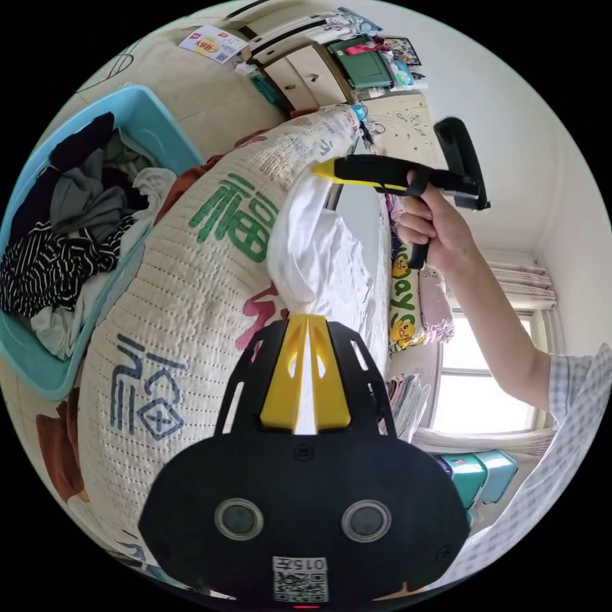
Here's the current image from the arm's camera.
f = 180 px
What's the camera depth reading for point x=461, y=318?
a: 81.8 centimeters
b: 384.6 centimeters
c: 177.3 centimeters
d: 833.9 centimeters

c

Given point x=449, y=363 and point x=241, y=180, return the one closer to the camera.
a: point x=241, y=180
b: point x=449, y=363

a

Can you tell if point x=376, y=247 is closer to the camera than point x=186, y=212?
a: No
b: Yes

a

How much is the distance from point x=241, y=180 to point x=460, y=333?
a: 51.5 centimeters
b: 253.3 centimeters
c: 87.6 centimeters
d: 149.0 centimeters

b

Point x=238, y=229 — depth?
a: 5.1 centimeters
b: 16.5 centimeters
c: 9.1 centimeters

b

